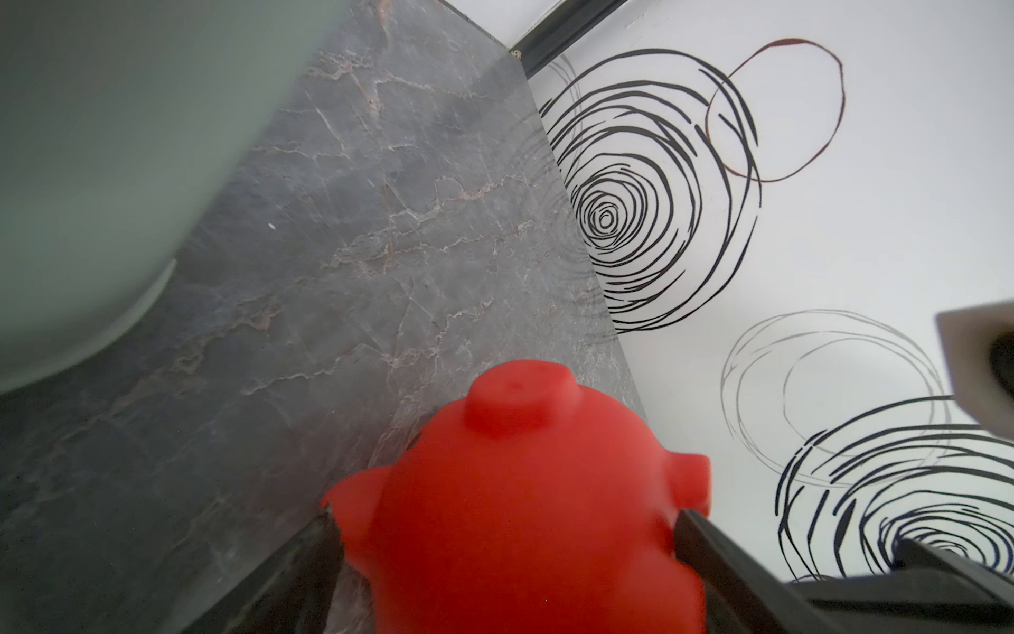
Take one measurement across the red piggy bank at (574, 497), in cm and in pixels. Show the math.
Physical size ≈ 11.2 cm
Endpoints: (325, 497), (709, 497)
Apparent size = 709 − 325 = 384 px
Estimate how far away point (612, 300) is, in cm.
49.1
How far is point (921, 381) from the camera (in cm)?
35.5
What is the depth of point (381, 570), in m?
0.089
